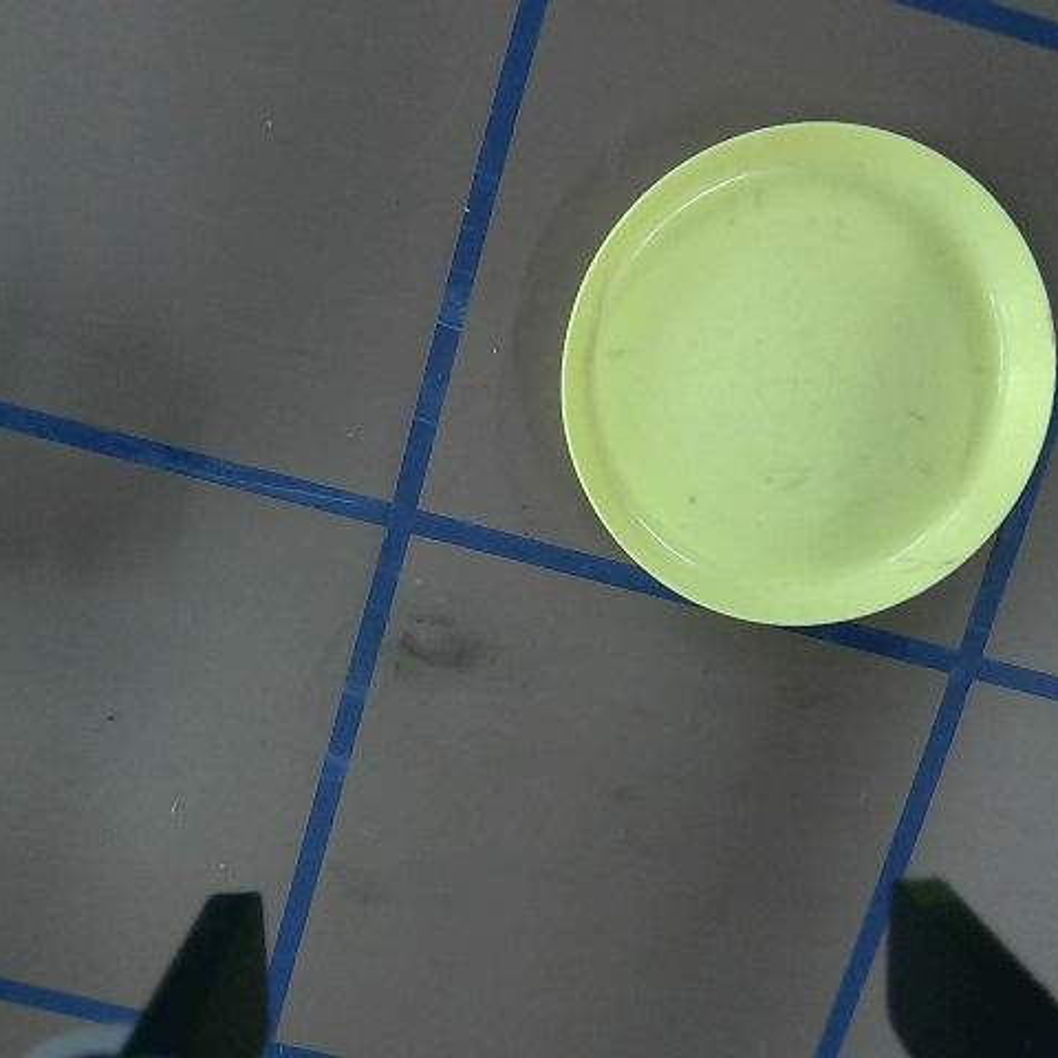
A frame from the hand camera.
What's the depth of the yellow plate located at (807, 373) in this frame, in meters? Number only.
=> 0.394
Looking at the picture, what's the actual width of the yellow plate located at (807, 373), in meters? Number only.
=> 0.184
